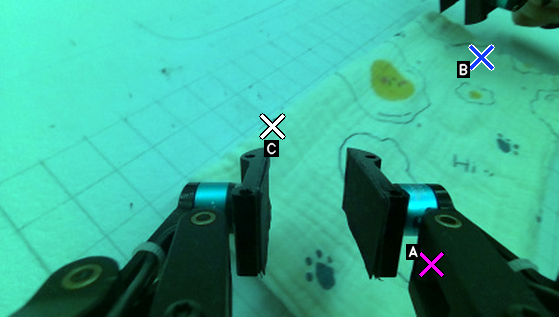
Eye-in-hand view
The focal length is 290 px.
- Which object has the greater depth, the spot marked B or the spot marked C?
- the spot marked B
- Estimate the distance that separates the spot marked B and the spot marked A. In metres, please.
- 0.295 meters
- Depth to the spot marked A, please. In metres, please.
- 0.063 meters
